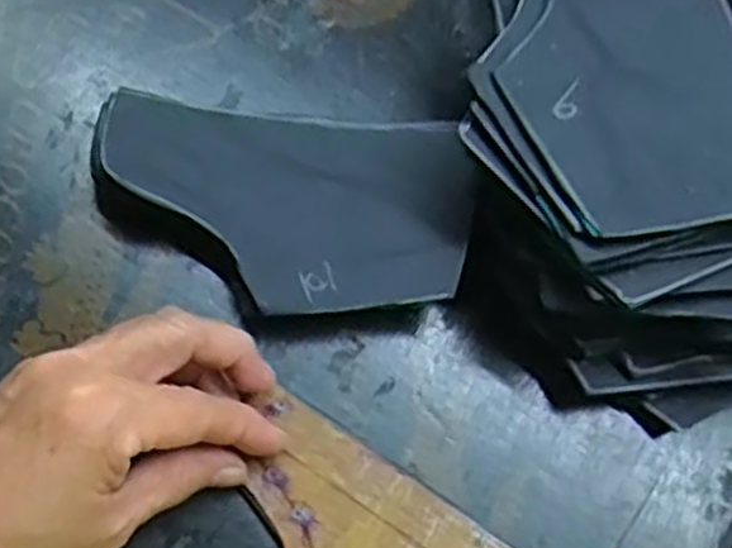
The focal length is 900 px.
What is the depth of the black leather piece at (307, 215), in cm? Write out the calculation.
Endpoints: (93, 166), (475, 205)
Actual size ≈ 15.0 cm
Size in pixels = √((475 - 93)² + (205 - 166)²) = 384 px
Distance = focal length × actual size / size in pixels = 900 × 15.0 / 384 = 35.2 cm
